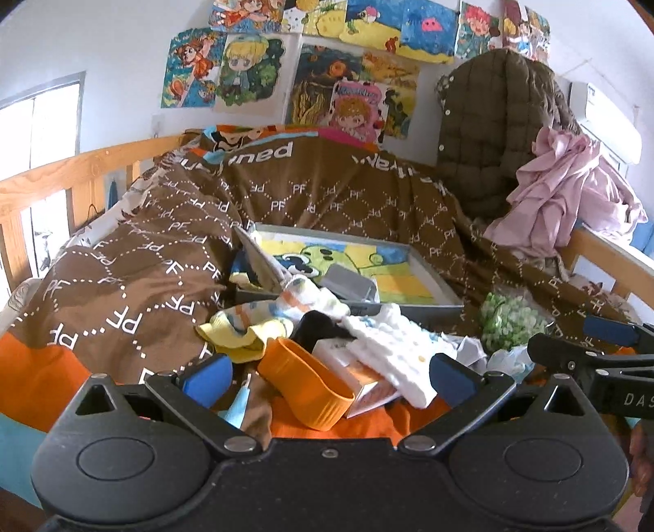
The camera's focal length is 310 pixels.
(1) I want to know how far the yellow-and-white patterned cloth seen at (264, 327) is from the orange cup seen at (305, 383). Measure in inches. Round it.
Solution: 3 inches
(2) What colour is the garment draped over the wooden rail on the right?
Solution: Pink
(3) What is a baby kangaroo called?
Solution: A joey
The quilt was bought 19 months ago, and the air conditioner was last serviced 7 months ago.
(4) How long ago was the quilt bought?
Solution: The quilt was bought 19 months ago.
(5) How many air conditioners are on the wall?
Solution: One
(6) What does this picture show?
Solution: A robot gripper faces a bed with a patterned quilt and a pile of assorted items on it, with colourful children's pictures on the wall behind.
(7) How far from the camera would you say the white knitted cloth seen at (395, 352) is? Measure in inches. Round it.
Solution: 11 inches
